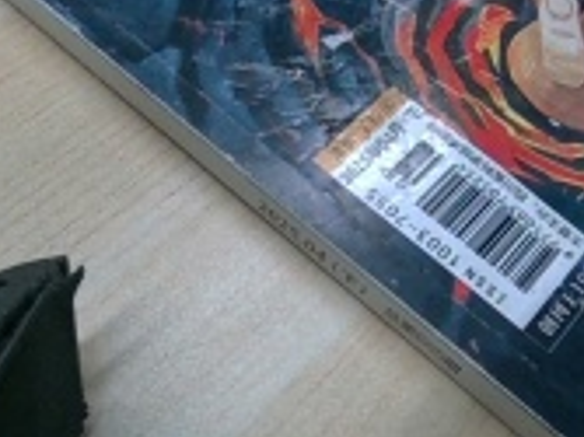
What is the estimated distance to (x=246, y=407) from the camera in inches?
4.08

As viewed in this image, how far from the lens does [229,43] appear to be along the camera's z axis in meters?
0.125

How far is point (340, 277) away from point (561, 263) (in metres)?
0.032

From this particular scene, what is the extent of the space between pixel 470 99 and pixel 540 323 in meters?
0.039

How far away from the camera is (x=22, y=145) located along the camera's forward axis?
0.121 meters

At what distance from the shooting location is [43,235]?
114 millimetres

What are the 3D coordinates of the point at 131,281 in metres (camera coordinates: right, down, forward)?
(-0.023, 0.009, 0.111)

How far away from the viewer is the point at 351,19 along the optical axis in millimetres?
131

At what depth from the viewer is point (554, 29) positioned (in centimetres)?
13.4

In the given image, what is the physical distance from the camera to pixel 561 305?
10.7 cm

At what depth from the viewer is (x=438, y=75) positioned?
12.6 centimetres

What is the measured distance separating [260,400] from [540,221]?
0.050 m

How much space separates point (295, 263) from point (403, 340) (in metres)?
0.020

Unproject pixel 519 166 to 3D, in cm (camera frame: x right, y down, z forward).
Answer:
(3.6, -0.8, 11.9)

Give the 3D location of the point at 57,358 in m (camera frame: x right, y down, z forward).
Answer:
(-0.025, 0.015, 0.082)

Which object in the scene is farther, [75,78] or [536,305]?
[75,78]

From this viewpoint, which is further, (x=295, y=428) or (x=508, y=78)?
(x=508, y=78)

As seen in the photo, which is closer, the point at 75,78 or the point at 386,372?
the point at 386,372

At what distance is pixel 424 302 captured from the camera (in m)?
0.107

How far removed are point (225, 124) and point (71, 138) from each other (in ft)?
0.084

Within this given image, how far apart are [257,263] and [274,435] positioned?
2.6 centimetres
